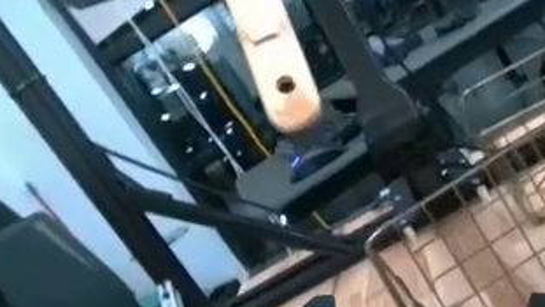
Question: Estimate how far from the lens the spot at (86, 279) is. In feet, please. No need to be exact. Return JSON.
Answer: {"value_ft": 9}

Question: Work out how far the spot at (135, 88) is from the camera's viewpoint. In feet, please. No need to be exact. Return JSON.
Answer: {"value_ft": 13}

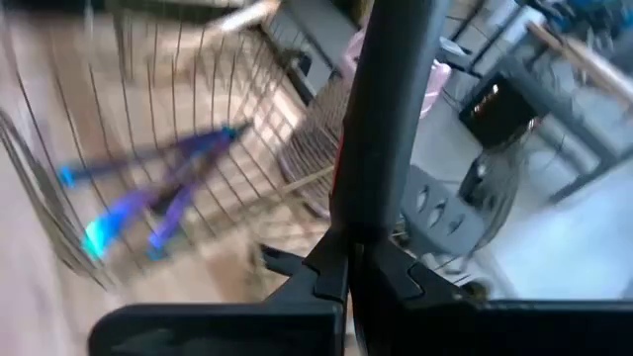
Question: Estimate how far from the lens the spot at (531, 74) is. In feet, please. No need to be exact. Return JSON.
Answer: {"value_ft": 9}

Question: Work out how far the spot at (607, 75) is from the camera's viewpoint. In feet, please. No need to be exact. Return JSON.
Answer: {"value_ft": 7}

